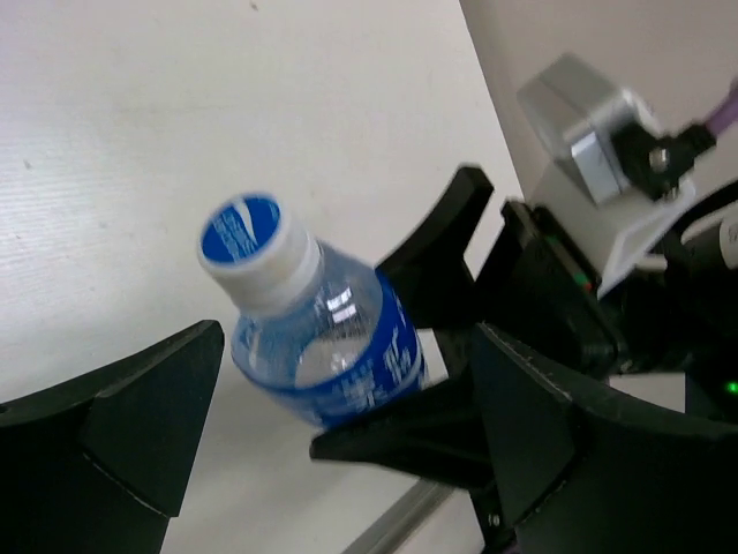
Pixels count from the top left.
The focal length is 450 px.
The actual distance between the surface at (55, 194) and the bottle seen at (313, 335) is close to 23 centimeters.
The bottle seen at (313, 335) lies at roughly 16 centimeters from the camera.
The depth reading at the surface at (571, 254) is 18 centimeters.
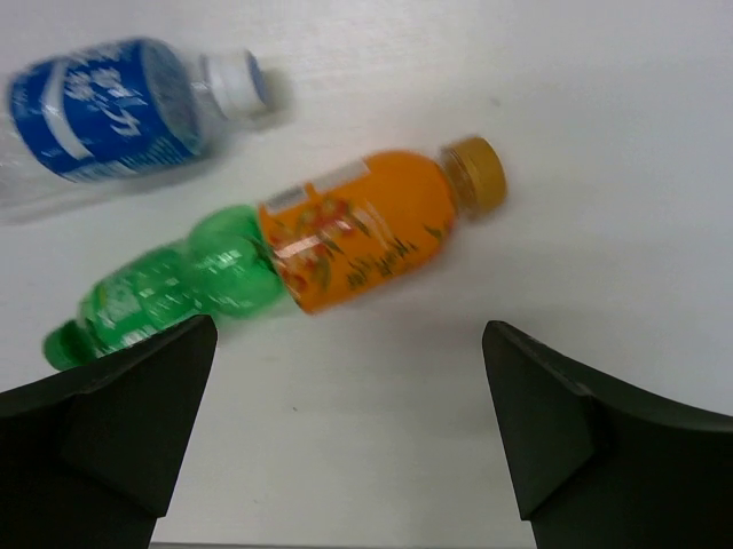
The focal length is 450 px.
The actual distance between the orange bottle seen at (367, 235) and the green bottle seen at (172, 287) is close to 11 centimeters.
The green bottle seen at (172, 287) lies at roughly 23 centimeters from the camera.
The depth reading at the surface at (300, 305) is 21 centimeters.
